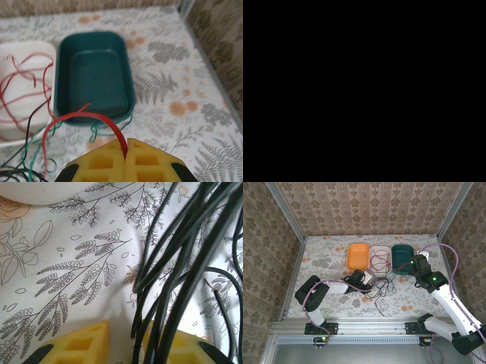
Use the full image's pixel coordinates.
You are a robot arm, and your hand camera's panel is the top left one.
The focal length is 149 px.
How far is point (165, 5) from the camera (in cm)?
56.3
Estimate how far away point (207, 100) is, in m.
0.385
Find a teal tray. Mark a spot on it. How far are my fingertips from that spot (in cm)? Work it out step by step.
Where the fingertips would meet: pixel (124, 147), depth ~ 9.3 cm
Teal tray: pixel (95, 36), depth ~ 39.4 cm
Forward = object depth - fingertip depth = 39.4 - 9.3 = 30.1 cm
Right of the fingertips ~ -7.4 cm
Down from the fingertips ~ -18.0 cm
Total distance = sqrt(forward**2 + right**2 + down**2) = sqrt(30.1**2 + (-7.4)**2 + (-18.0)**2) = 35.8 cm
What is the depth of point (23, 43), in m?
0.367
